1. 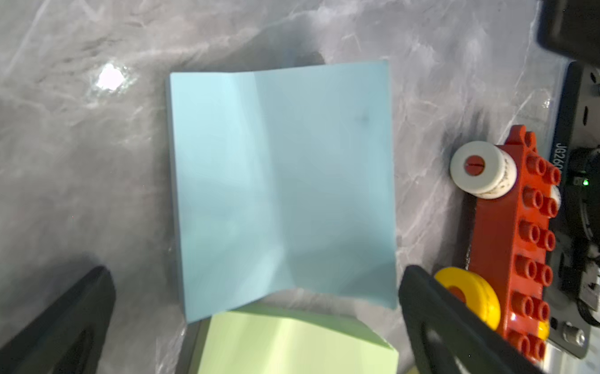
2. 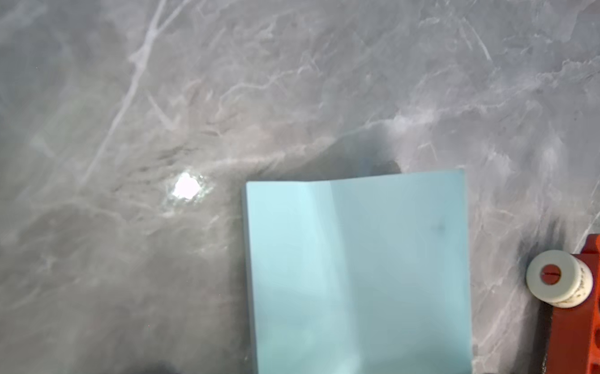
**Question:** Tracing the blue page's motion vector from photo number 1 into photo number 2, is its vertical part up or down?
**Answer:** Down

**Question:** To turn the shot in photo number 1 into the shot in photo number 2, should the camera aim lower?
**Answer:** No

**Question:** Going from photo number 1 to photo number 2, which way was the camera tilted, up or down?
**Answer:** Up

